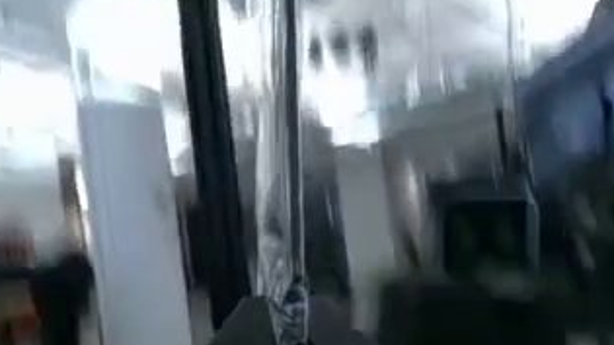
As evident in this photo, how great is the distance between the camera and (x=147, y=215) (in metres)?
4.094

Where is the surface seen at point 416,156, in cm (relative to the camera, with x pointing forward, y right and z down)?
(423.6, 68.4, -9.4)

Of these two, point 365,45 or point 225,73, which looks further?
point 365,45

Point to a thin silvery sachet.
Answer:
(281, 96)

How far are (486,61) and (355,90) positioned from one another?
833 millimetres

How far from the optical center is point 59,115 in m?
3.941

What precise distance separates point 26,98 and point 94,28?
0.635 meters

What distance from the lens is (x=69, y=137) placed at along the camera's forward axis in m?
3.964

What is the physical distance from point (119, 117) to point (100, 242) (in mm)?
839

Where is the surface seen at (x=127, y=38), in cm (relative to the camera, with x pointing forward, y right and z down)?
(408.4, -117.6, -87.8)

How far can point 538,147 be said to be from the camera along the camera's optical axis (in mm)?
1358

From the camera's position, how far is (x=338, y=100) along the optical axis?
13.888ft

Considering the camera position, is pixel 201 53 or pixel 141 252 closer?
pixel 201 53

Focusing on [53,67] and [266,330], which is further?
[53,67]

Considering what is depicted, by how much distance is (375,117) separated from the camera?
4.243 meters

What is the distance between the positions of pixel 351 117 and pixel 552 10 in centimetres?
128.3

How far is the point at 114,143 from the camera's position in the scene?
4083 mm

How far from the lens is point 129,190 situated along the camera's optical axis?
4078mm
